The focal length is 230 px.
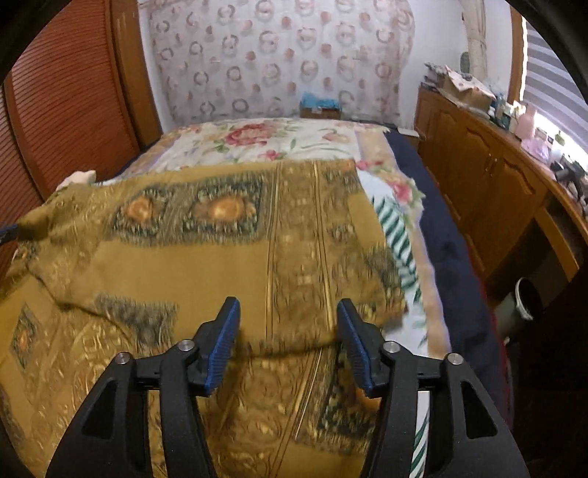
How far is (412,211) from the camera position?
61.4 cm

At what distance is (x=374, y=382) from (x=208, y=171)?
26.0cm

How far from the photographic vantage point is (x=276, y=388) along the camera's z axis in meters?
0.11

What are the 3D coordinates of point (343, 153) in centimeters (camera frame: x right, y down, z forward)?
(22.9, -37.9, 88.3)

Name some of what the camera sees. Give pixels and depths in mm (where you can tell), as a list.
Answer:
- wooden cabinet (477, 165)
- bucket (529, 298)
- floral bedspread (257, 139): 1025 mm

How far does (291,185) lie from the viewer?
0.734 feet

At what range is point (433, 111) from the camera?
1.28 m

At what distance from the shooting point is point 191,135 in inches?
45.05

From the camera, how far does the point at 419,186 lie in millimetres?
705

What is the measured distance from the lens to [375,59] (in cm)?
126.9

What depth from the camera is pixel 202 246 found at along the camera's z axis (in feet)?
0.58

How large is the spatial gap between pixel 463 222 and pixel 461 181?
0.840 ft

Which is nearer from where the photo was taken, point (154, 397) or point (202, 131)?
point (154, 397)

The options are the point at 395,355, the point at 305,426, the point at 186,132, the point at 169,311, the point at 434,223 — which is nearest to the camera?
the point at 395,355

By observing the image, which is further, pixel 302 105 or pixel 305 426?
pixel 302 105

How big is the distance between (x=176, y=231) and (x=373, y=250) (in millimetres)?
170

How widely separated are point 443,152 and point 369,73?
870 millimetres

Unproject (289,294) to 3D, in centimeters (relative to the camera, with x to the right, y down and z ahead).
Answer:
(0.0, 3.3, 14.6)
